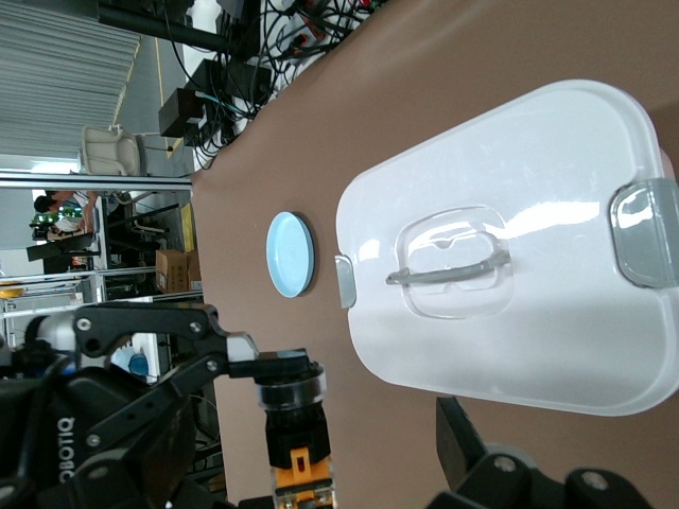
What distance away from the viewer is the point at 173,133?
4.191 ft

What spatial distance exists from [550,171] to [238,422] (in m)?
1.199

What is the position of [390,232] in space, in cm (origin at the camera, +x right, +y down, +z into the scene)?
(5.1, -2.5, 43.3)

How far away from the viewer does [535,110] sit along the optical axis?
29.9 cm

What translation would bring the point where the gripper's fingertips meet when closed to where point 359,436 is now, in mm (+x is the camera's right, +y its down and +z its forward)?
(42, 273, 592)

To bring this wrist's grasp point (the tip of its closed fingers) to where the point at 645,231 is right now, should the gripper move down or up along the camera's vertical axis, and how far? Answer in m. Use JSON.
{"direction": "up", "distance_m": 0.075}

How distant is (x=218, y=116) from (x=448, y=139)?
92.6 centimetres

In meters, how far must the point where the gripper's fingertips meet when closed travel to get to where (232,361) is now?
0.113

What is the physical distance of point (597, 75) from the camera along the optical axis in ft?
1.317

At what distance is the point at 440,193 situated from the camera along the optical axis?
1.234 feet

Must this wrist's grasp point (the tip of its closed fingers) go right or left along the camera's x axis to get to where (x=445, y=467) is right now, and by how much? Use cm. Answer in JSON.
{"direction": "right", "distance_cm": 4.5}

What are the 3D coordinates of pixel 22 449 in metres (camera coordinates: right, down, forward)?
(-0.165, 0.100, 0.211)

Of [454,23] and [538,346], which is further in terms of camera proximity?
[454,23]

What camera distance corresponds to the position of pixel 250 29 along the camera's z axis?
0.957m

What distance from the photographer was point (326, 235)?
31.40 inches

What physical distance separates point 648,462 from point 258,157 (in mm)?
916

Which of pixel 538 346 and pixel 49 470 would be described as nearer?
pixel 49 470

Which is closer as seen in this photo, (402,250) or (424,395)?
(402,250)

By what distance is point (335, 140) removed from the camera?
754 millimetres

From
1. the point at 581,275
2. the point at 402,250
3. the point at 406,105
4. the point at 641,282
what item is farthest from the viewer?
the point at 406,105

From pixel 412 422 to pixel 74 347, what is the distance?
1.706ft

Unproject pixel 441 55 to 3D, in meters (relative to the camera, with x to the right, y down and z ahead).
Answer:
(0.134, -0.270, 0.550)

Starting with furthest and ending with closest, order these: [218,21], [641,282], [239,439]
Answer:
[239,439]
[218,21]
[641,282]

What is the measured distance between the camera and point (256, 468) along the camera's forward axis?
1.159 m

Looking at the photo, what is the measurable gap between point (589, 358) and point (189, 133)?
1.279 m

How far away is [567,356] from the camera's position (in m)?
0.296

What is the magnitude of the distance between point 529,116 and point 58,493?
33.3cm
